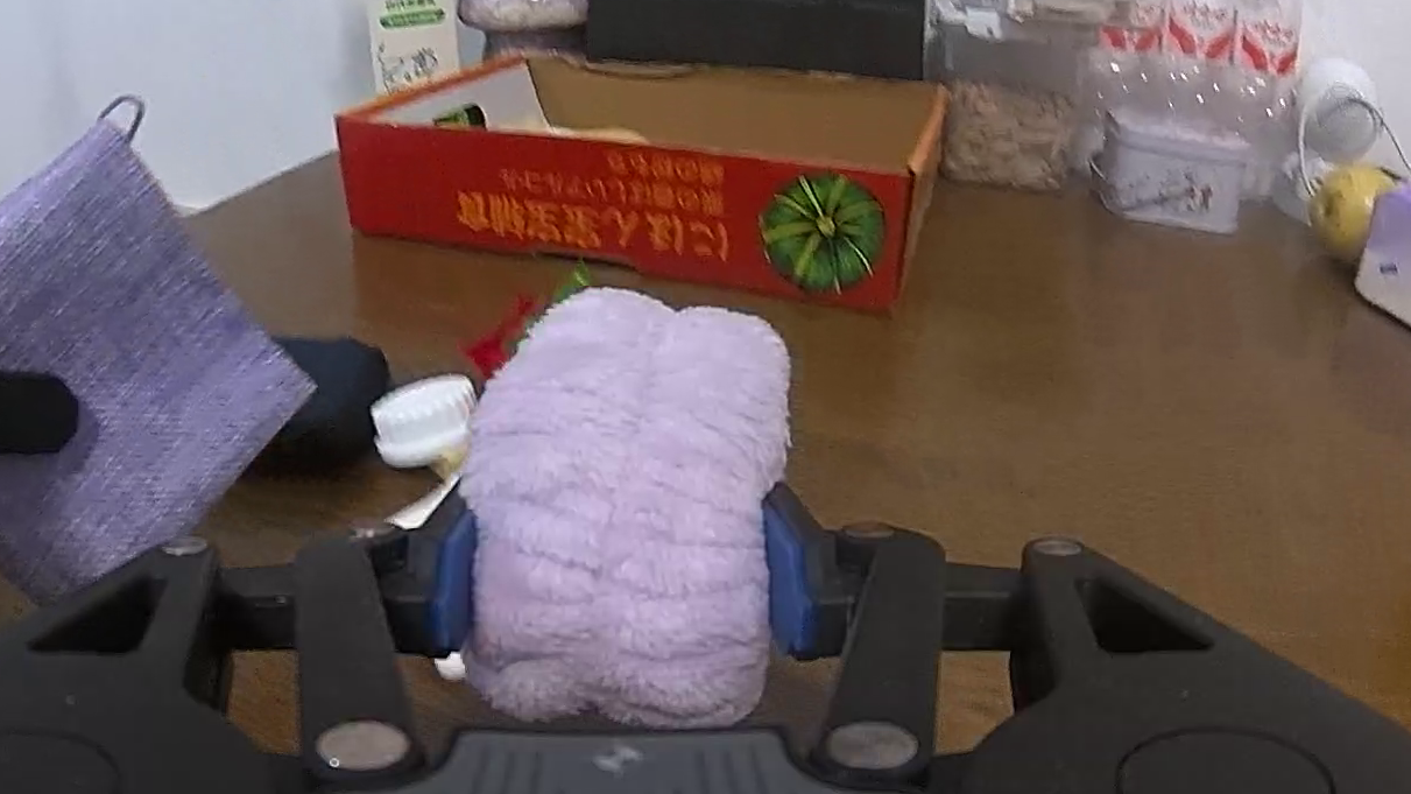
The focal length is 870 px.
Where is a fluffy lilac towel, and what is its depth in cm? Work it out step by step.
Position in the image: (628, 448)
Opposite edges: (465, 494), (761, 522)
Size in pixels = √((761 − 465)² + (522 − 494)²) = 297 px
True size ≈ 4.0 cm
Distance from the camera = focal length × true size / size in pixels = 870 × 4.0 / 297 = 11.7 cm
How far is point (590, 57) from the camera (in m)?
0.664
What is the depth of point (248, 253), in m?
0.494
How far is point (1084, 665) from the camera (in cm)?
6.3
